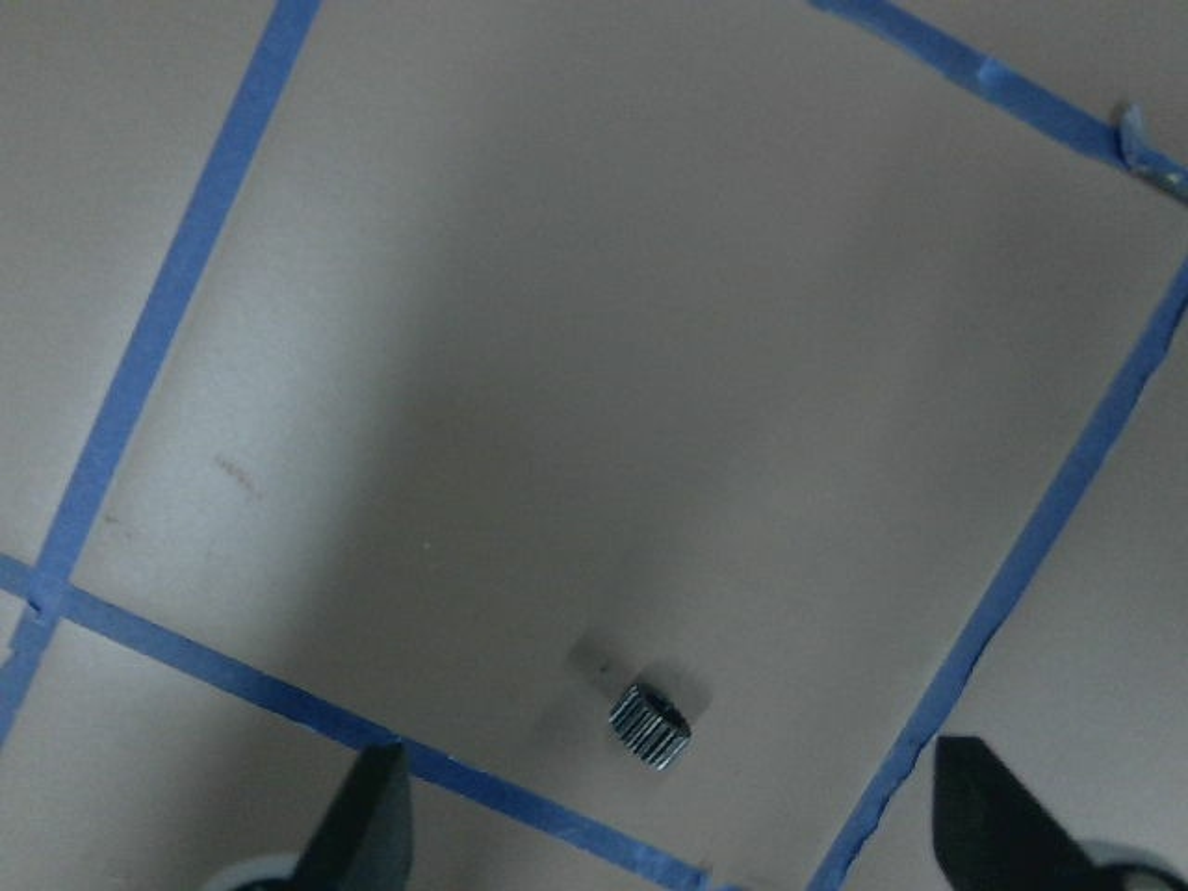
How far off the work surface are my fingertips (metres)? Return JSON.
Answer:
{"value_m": 0.088}
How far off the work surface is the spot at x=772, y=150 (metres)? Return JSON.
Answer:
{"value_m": 0.000}
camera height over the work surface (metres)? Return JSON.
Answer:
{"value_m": 0.237}
